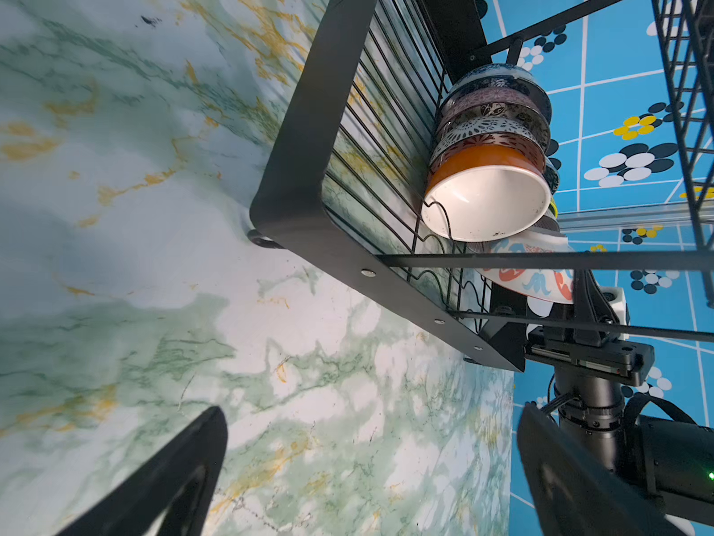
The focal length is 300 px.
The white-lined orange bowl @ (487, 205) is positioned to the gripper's right.
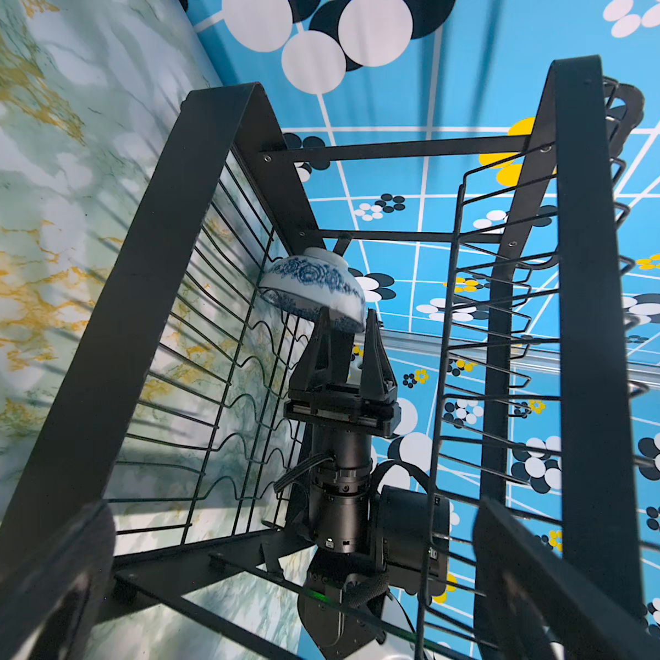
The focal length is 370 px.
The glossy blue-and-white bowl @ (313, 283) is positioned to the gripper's right.
